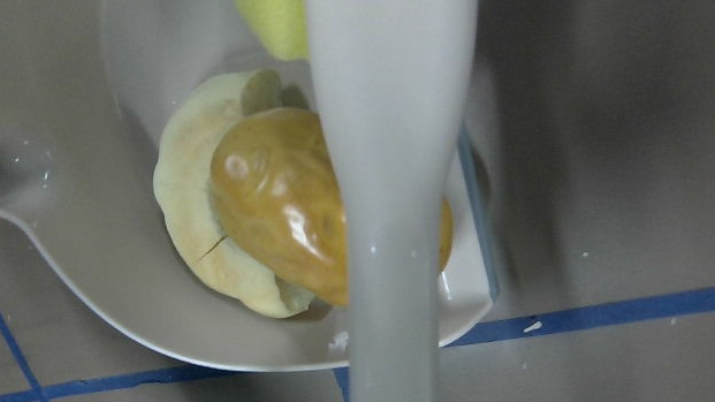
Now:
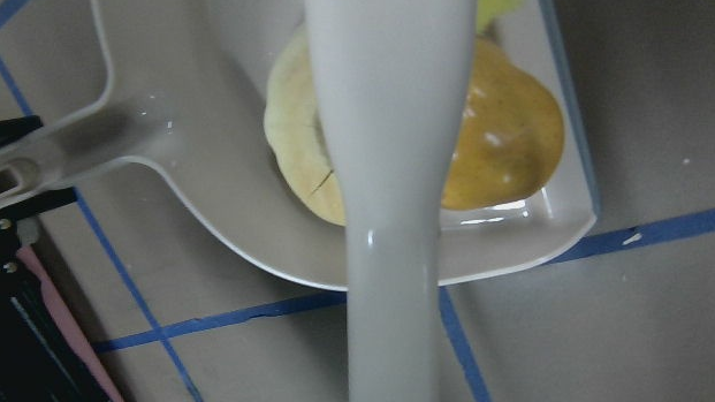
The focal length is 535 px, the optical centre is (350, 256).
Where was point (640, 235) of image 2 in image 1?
[540, 324]
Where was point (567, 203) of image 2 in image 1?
[464, 286]
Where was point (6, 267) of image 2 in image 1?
moved
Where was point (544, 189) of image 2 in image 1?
[443, 273]
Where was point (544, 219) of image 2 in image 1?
[443, 300]
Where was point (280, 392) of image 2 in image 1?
out of view
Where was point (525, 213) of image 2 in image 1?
hidden
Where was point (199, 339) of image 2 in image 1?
out of view
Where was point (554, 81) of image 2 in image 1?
[457, 163]
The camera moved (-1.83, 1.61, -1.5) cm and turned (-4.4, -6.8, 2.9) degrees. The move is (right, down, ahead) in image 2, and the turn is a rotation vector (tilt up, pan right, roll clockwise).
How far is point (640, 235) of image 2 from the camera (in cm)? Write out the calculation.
In image 1: (540, 324)
Lens distortion: small
With the camera's turn undone = (540, 324) rotated by (4.4, 6.8, -2.9) degrees = (616, 273)
Disparity in y = 273 − 235 = 38 px
Pixels from centre = 273 − 256 = 17 px
Depth = (focal length × move down − pixels from centre × move ahead) ÷ disparity = (535 × 1.61 − 17 × (-1.5)) ÷ 38 = (861.35 − (-25.5)) ÷ 38 = 886.85 ÷ 38 = 23.3 cm
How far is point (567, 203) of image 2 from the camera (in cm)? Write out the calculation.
In image 1: (464, 286)
Lens distortion: small
With the camera's turn undone = (464, 286) rotated by (4.4, 6.8, -2.9) degrees = (533, 238)
Disparity in y = 238 − 203 = 35 px
Pixels from centre = 238 − 256 = -18 px
Depth = (focal length × move down − pixels from centre × move ahead) ÷ disparity = (535 × 1.61 − (-18) × (-1.5)) ÷ 35 = (861.35 − 27) ÷ 35 = 834.35 ÷ 35 = 23.8 cm
